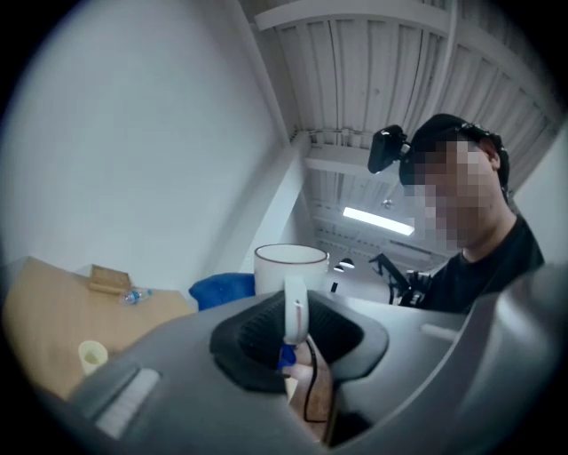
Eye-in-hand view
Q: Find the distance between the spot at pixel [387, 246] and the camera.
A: ~115.1in
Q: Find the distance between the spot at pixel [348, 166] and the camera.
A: ~55.0in
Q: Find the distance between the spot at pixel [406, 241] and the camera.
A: ~94.8in
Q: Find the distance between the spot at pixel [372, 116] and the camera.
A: ~38.6in
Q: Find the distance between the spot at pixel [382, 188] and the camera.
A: ~69.2in
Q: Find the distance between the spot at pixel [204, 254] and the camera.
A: ~35.7in
